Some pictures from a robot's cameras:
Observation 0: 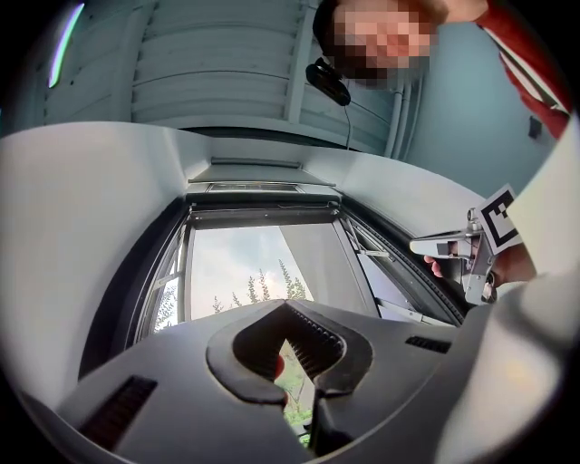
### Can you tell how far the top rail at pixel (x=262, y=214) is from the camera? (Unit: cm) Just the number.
54.5

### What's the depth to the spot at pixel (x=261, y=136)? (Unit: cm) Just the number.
106.6

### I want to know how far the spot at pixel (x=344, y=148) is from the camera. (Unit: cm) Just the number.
131.9

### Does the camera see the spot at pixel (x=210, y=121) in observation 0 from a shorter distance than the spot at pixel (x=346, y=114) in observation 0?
yes

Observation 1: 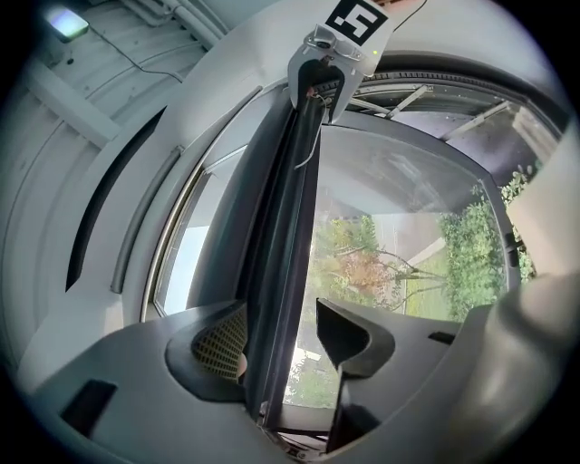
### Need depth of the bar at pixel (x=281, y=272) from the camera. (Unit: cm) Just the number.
12.6

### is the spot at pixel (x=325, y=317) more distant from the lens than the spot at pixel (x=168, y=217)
no

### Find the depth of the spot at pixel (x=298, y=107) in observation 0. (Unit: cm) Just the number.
99.0

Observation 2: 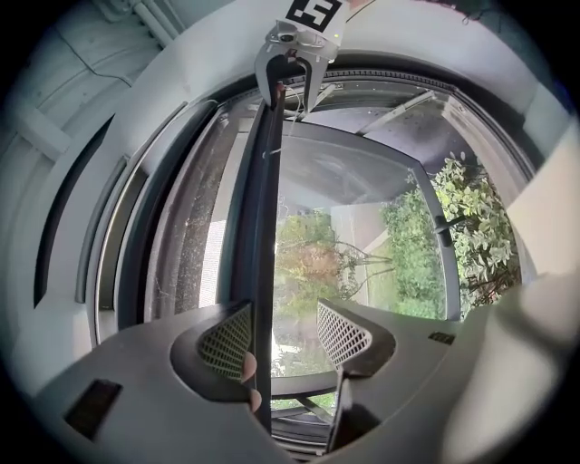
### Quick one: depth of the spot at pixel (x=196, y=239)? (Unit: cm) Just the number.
22.9

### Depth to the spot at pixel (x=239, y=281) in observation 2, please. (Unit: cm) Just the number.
11.4

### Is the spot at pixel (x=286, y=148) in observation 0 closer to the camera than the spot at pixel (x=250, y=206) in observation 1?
no

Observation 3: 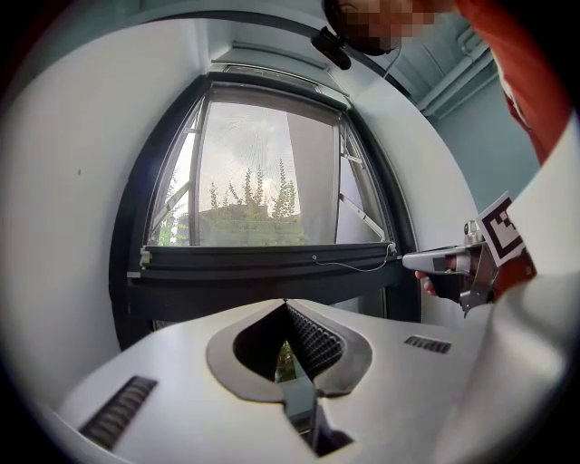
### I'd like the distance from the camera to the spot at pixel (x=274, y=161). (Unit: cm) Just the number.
58.1

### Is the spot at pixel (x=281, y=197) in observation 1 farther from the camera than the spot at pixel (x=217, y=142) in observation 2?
no

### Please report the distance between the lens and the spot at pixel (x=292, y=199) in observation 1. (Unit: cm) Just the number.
14.9

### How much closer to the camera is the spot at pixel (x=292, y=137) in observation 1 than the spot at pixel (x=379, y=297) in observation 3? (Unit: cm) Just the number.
26.4

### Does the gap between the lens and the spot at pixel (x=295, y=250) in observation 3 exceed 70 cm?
no

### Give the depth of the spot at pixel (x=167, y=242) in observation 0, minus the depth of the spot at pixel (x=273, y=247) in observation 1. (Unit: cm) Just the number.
15.3

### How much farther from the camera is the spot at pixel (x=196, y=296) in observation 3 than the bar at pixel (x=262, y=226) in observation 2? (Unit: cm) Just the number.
7.5

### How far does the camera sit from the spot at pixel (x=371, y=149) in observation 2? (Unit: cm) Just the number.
42.0

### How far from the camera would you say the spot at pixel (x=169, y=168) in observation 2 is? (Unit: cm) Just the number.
19.6

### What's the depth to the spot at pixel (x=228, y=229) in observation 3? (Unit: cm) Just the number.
56.3

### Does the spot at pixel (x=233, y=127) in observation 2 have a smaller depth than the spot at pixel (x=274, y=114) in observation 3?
yes

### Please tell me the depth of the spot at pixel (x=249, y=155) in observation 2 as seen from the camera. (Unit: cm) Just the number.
14.4

